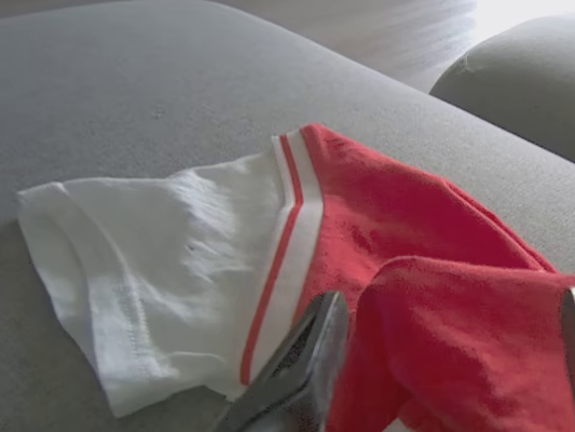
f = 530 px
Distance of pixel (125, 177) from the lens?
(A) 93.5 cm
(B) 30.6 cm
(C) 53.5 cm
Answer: (B)
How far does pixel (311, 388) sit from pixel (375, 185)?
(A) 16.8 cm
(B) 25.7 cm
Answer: (A)
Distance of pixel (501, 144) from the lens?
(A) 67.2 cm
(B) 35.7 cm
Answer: (B)
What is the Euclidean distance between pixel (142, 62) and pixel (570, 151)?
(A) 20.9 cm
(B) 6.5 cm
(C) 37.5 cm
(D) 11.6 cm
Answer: (C)
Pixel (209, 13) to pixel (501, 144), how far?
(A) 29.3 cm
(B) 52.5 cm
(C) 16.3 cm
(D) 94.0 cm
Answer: (A)
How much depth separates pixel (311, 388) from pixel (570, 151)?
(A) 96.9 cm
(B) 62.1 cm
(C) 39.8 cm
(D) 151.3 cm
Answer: (C)
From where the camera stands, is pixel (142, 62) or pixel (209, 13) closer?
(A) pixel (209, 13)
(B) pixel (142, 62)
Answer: (B)
